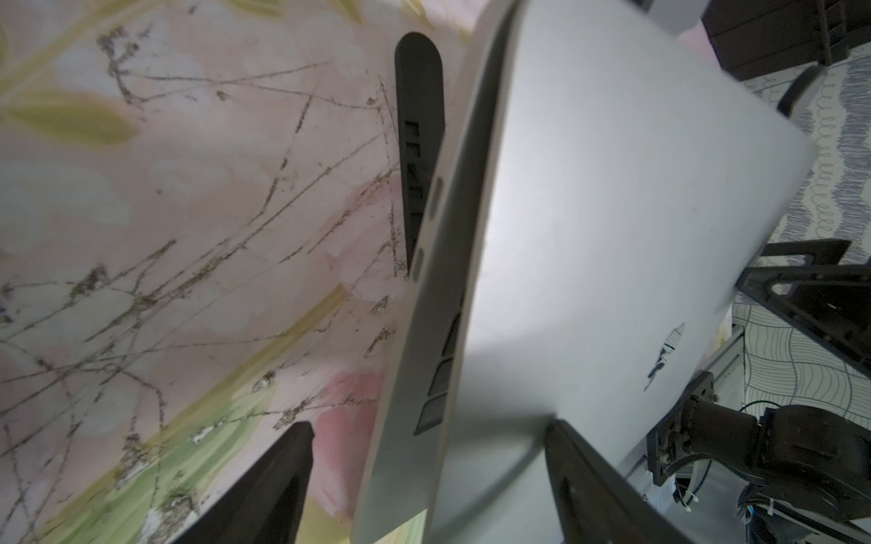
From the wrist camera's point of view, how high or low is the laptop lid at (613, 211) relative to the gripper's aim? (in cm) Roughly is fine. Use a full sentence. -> In the gripper's frame, the laptop lid at (613, 211) sits relative to its pointing line, up or down, at 7cm up.
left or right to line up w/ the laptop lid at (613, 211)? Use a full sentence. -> From the hand's current position, the laptop lid at (613, 211) is to the right.
